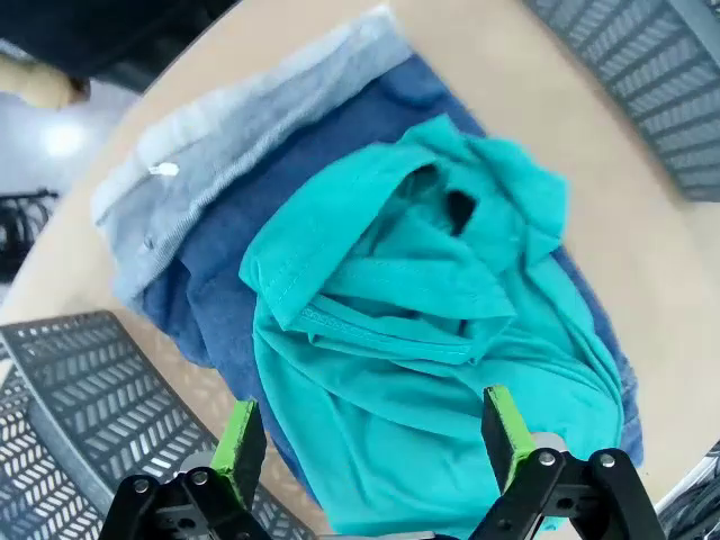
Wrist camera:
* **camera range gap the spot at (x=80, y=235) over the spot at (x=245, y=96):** 61 mm
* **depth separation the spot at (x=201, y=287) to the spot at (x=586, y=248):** 48 mm
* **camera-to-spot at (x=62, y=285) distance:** 303 mm
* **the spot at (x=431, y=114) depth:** 212 mm
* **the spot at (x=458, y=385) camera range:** 186 mm
